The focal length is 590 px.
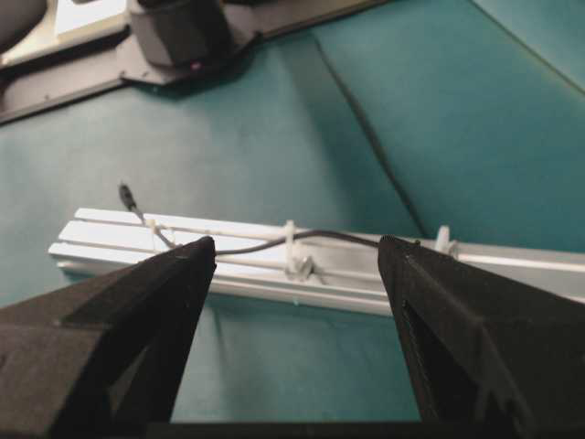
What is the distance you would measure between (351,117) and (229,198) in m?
0.17

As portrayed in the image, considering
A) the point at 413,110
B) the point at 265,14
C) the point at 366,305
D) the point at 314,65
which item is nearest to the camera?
the point at 366,305

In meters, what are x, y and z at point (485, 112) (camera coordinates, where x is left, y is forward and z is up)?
(-0.204, 0.614, 0.119)

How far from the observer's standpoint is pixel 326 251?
1.631 ft

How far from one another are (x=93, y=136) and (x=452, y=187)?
1.474ft

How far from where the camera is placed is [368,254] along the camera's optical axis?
486mm

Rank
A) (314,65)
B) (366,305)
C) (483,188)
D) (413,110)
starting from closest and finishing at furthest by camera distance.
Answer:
(366,305) < (483,188) < (413,110) < (314,65)

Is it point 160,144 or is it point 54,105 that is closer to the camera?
point 160,144

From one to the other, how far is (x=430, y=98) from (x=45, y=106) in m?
0.52

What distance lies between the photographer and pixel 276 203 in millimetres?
587

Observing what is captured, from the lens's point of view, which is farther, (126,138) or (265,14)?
(265,14)

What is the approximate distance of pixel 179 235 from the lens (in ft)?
1.80

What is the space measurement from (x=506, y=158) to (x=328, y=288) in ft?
0.74

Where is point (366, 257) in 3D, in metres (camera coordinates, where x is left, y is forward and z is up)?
(-0.063, 0.485, -0.024)

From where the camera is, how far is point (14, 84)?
90.0 centimetres

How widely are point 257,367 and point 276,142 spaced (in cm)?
28.1

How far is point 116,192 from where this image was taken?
25.83 inches

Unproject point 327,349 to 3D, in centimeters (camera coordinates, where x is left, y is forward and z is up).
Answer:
(-3.0, 46.0, -9.4)

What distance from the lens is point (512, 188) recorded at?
53.3 centimetres

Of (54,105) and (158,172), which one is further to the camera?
(54,105)

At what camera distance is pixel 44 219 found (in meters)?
0.65

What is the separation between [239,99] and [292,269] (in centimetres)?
32.6

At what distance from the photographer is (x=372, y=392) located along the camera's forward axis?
0.43 metres
